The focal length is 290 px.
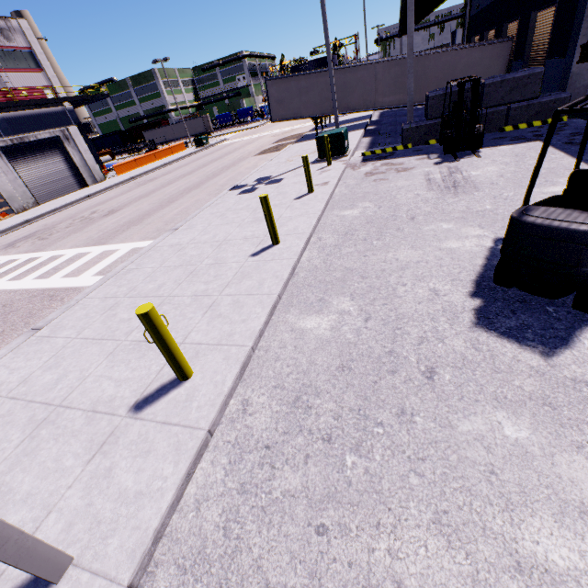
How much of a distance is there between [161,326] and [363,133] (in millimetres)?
20216

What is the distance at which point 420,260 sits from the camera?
17.9ft

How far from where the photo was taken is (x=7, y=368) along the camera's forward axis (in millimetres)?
5195

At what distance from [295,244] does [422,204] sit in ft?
11.7

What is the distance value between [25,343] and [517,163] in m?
13.1

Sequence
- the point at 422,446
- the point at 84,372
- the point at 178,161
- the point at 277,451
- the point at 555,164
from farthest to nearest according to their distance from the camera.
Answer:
the point at 178,161
the point at 555,164
the point at 84,372
the point at 277,451
the point at 422,446

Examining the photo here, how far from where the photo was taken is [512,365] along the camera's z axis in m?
3.31

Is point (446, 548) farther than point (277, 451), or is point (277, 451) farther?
point (277, 451)

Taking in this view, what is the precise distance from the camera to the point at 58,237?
14117mm

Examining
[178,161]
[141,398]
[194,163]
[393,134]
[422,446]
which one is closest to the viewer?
[422,446]

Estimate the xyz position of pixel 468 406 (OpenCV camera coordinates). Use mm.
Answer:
(1796, 1161, 3033)

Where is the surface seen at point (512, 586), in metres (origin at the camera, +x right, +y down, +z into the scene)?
(1.46, 1.96, 1.97)

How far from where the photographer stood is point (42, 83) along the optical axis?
31.3m

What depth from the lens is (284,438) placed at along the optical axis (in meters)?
3.18

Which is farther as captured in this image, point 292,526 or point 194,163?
point 194,163

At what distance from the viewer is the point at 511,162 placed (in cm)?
877

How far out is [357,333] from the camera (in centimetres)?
424

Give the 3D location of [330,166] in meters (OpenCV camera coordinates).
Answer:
(1.58, -5.54, 12.80)

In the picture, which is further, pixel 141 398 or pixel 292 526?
pixel 141 398

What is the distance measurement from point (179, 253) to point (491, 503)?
794 centimetres

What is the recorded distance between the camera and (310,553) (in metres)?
2.34

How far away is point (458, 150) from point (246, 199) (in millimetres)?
7881

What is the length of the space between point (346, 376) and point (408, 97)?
14.3m
